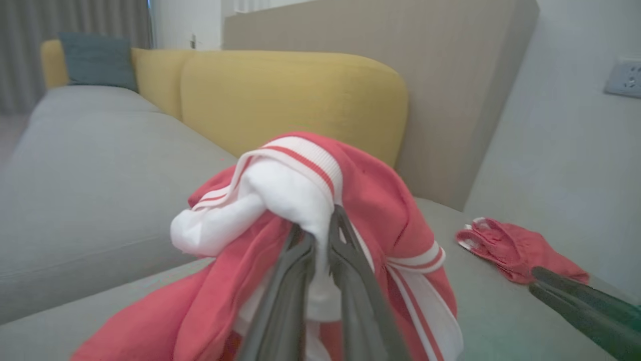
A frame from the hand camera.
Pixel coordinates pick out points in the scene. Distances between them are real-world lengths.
Q1. What distance is there between the spot at pixel x=365, y=284 and the spot at pixel x=149, y=139?
A1. ~88.9 cm

Q2. Which sits in front relative to the camera, the spot at pixel x=365, y=284 or the spot at pixel x=517, y=38?
A2. The spot at pixel x=365, y=284

Q3. Roughly how far is the spot at pixel x=523, y=80 from the spot at pixel x=517, y=38 in the actual scene?
A3. ~15.0 cm

